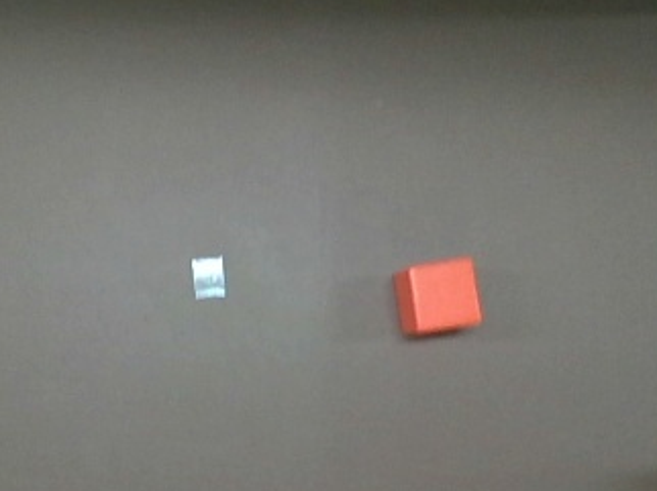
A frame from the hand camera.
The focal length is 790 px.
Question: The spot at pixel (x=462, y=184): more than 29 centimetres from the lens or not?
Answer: yes

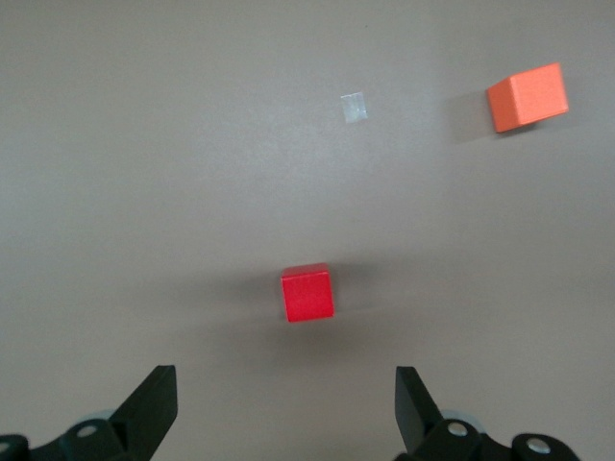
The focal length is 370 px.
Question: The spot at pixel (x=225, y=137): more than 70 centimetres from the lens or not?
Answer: no

